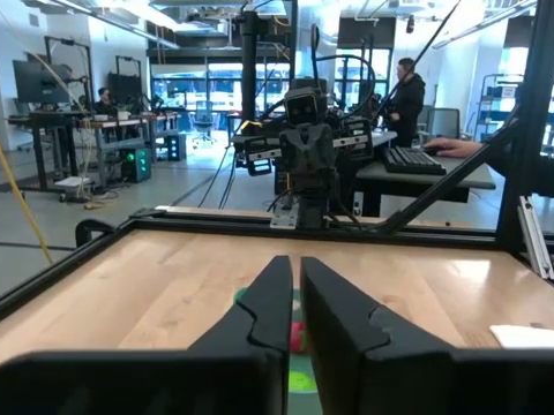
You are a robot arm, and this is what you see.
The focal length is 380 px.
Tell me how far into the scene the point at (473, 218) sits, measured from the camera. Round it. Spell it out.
Eighty-nine centimetres
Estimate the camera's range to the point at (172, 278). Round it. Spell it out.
Fifty-four centimetres
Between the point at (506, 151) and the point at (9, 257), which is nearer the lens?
The point at (506, 151)
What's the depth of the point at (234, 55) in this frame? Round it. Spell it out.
Five hundred six centimetres
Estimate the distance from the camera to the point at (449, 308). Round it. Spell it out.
Forty-nine centimetres
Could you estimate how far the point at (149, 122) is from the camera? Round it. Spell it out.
Four hundred ninety-three centimetres
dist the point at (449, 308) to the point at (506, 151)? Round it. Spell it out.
Thirty-five centimetres
